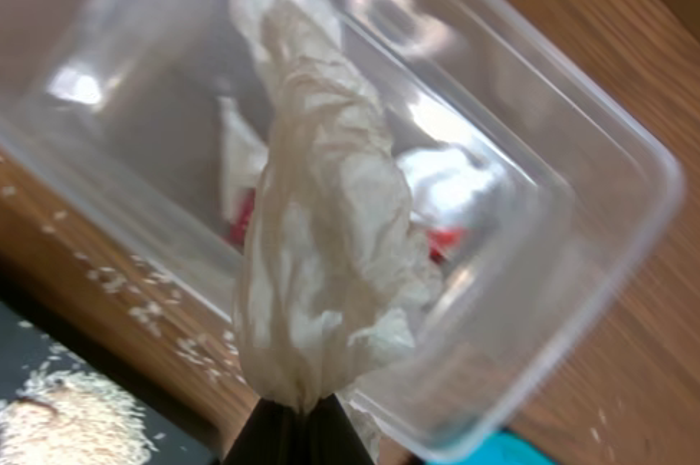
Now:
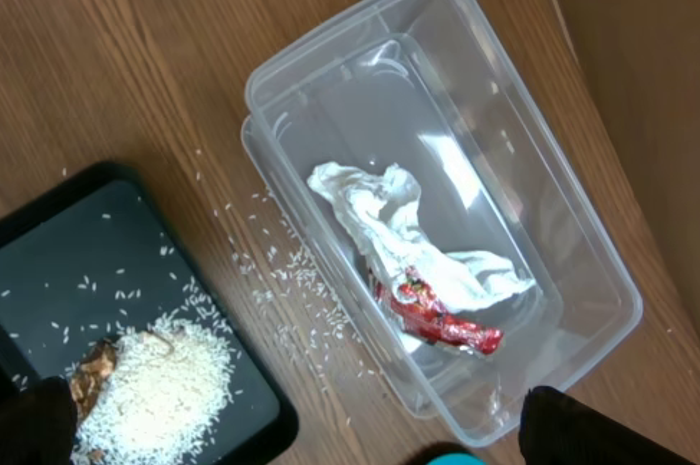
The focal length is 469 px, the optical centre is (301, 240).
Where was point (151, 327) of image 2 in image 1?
[23, 393]
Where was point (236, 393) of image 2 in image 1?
[157, 439]
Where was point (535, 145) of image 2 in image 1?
out of view
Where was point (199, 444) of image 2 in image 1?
out of view
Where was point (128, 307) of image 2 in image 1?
out of view
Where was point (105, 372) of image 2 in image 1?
out of view
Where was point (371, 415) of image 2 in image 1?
hidden
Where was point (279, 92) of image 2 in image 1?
[62, 38]
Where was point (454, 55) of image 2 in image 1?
out of view
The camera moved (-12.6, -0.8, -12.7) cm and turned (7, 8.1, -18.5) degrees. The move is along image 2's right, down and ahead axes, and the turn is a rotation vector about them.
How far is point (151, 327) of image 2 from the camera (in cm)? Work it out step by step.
Match in image 1: (23, 393)
Lens distortion: small
With the camera's turn undone = (23, 393) rotated by (-7, -8.1, 18.5) degrees = (-140, 355)
Shift in x = -140 - 151 = -291 px
Pixels from centre = -140 - 301 = -441 px
Depth = (focal length * move right - pixels from centre * move ahead) / shift = (469 * (-12.6) - (-441) * (-12.7)) / (-291) = (-5909.4 - 5600.7) / (-291) = -11510.1 / (-291) = 39.6 cm
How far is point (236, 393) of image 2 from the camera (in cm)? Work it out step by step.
Match in image 1: (157, 439)
Lens distortion: small
With the camera's turn undone = (157, 439) rotated by (-7, -8.1, 18.5) degrees = (-4, 450)
Shift in x = -4 - 236 = -240 px
Pixels from centre = -4 - 301 = -305 px
Depth = (focal length * move right - pixels from centre * move ahead) / shift = (469 * (-12.6) - (-305) * (-12.7)) / (-240) = (-5909.4 - 3873.5) / (-240) = -9782.9 / (-240) = 40.8 cm
